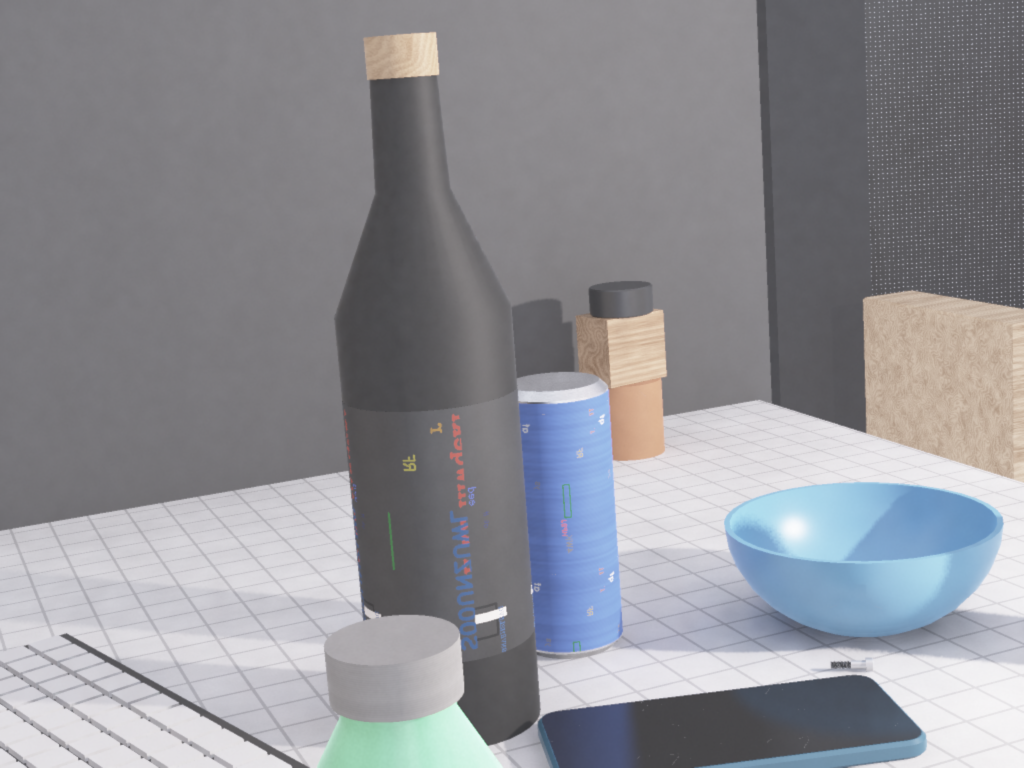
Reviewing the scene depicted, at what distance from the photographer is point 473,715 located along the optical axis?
66.1 centimetres

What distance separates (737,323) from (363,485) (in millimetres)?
660

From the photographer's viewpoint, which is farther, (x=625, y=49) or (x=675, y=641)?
(x=625, y=49)

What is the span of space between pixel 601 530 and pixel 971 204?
9.507ft

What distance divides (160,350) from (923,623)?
573 mm

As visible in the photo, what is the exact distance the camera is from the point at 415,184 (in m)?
0.64

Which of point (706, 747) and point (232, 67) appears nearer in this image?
point (706, 747)

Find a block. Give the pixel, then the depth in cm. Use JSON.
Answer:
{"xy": [622, 348], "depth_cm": 110.5}

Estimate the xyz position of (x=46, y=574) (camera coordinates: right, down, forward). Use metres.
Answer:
(-0.286, 0.117, 0.951)

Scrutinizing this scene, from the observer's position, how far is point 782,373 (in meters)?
3.38

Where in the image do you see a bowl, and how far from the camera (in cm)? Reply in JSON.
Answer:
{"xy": [864, 536], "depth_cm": 83.3}

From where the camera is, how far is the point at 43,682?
2.403ft

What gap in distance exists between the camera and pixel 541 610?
75.1 centimetres

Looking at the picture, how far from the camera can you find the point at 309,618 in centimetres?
84.0

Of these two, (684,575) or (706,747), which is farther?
(684,575)

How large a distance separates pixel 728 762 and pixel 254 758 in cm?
19.2

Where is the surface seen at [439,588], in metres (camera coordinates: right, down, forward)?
(-0.030, 0.086, 0.648)

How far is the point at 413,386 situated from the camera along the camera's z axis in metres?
0.63

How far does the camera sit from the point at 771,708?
0.66 metres
